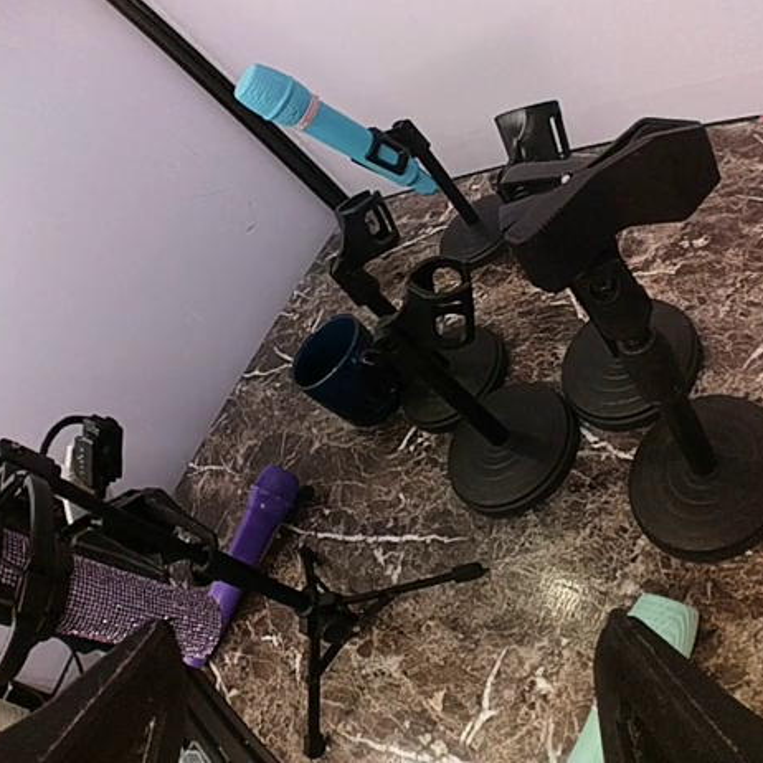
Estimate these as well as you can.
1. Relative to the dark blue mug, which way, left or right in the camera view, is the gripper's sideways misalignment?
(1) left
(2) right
2
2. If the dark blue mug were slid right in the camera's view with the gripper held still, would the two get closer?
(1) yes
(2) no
1
